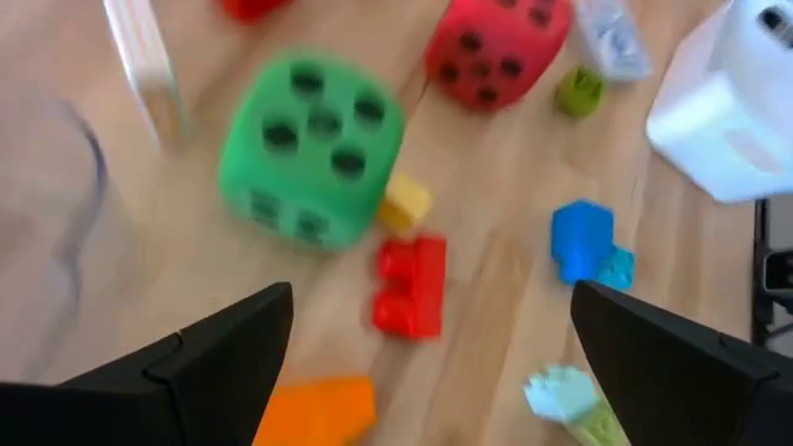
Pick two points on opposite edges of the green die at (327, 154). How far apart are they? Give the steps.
Physical size ≈ 7.5 cm
Edge pixels: (234, 122), (388, 176)
Size in pixels = √((388 − 234)² + (176 − 122)²) = 163 px
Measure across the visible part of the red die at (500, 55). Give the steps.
Physical size ≈ 9.0 cm
Edge pixels: (426, 55), (555, 55)
Size in pixels = 555 − 426 = 129 px
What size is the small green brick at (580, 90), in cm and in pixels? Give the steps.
Physical size ≈ 4.0 cm
Edge pixels: (569, 114), (590, 72)
Size in pixels = √((590 − 569)² + (114 − 72)²) = 47 px
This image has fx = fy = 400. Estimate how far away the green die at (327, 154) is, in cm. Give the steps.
Distance = focal length × physical size ÷ size in pixels = 400 × 7.5 ÷ 163 = 18.4 cm
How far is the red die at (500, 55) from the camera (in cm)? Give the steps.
Distance = focal length × physical size ÷ size in pixels = 400 × 9.0 ÷ 129 = 27.9 cm
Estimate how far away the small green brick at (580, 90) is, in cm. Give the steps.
Distance = focal length × physical size ÷ size in pixels = 400 × 4.0 ÷ 47 = 34.0 cm
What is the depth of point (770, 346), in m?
0.358
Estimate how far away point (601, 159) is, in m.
0.359
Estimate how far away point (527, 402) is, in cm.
27.3
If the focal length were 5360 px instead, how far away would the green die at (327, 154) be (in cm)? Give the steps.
Distance = focal length × physical size ÷ size in pixels = 5360 × 7.5 ÷ 163 = 246.6 cm
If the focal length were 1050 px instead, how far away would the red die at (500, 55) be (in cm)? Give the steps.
Distance = focal length × physical size ÷ size in pixels = 1050 × 9.0 ÷ 129 = 73.3 cm
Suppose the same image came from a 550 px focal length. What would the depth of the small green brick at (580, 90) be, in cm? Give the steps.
Distance = focal length × physical size ÷ size in pixels = 550 × 4.0 ÷ 47 = 46.8 cm
